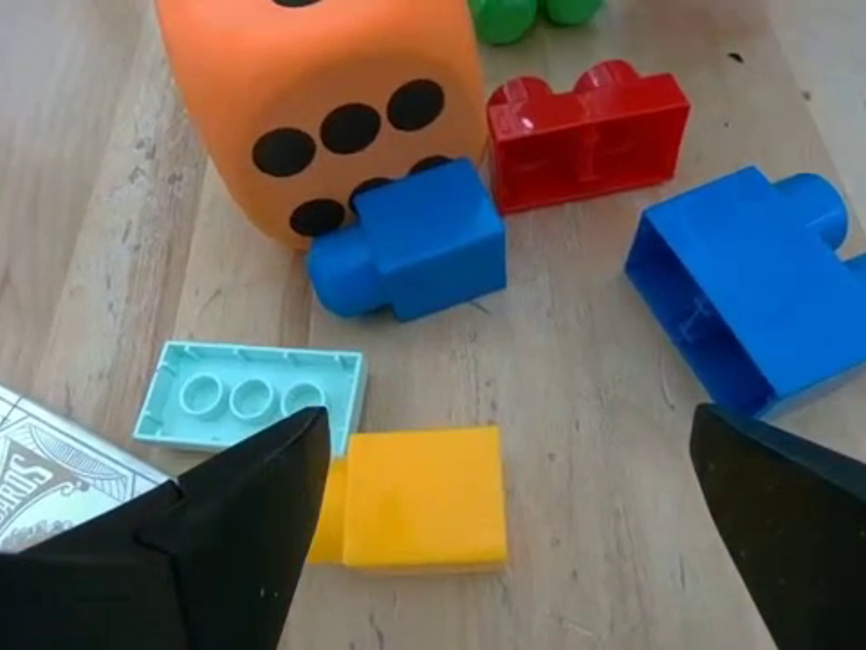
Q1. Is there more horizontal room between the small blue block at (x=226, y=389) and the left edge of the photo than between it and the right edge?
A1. no

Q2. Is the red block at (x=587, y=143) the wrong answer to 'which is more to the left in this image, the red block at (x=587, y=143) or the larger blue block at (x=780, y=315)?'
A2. no

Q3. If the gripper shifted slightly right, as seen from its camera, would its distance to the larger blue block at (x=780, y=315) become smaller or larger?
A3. smaller

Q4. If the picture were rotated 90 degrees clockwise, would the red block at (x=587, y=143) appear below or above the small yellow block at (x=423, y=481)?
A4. below

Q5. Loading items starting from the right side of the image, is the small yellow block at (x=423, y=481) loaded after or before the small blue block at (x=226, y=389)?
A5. before

